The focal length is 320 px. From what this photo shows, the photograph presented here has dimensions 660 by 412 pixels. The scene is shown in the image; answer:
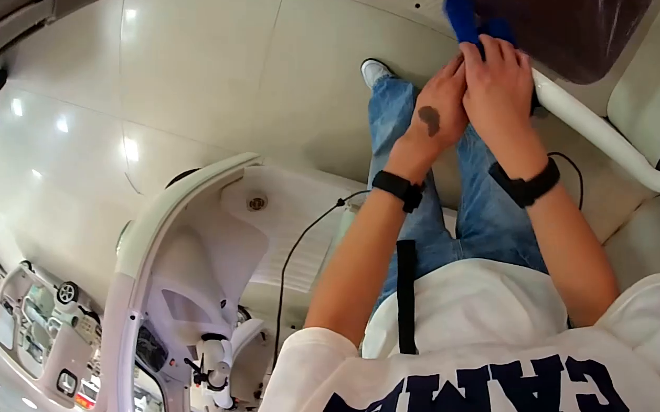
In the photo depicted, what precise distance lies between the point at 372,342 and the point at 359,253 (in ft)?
0.738

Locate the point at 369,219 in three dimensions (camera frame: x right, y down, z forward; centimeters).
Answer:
(4.5, 1.6, 35.9)

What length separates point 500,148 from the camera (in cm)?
31.8

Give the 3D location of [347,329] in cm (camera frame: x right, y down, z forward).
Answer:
(1.6, 14.2, 35.1)

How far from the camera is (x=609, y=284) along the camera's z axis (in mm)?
264

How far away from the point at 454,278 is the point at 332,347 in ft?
0.741

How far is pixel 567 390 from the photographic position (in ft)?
0.547

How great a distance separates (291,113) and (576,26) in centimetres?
123.6

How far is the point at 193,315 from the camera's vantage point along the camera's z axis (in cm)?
98.1

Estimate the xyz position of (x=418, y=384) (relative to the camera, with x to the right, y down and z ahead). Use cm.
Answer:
(6.9, 15.3, 23.8)

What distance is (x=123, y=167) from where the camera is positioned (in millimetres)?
1668

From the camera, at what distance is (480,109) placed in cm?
32.2

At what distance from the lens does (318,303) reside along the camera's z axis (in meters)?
0.358

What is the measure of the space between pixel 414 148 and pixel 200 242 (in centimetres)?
95.1

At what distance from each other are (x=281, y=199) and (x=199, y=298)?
1.629 ft

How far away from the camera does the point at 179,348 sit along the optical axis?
111.4 cm

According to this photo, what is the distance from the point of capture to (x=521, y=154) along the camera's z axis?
11.90 inches
